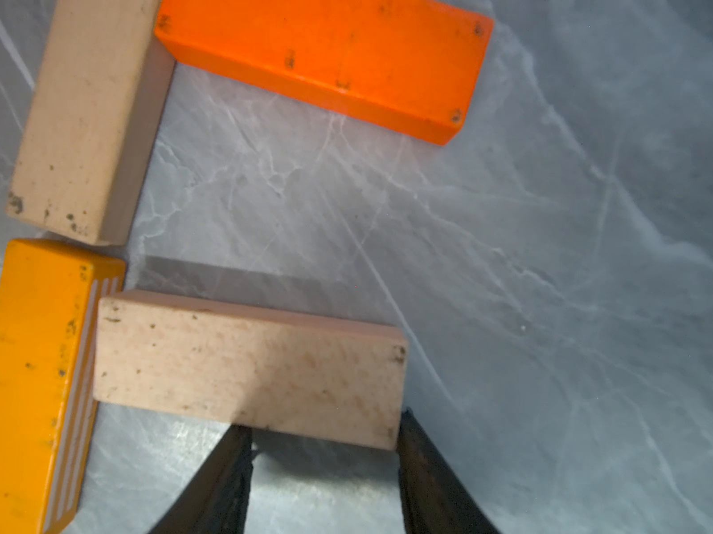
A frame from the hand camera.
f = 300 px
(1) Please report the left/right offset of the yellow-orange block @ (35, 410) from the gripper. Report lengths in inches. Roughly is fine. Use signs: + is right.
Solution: -3
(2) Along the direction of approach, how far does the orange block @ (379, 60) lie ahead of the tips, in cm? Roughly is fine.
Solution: 3
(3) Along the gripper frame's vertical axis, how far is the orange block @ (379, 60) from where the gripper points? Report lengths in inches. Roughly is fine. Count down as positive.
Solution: -4
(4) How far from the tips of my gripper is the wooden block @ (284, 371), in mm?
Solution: 27
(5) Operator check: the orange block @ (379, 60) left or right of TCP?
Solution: right
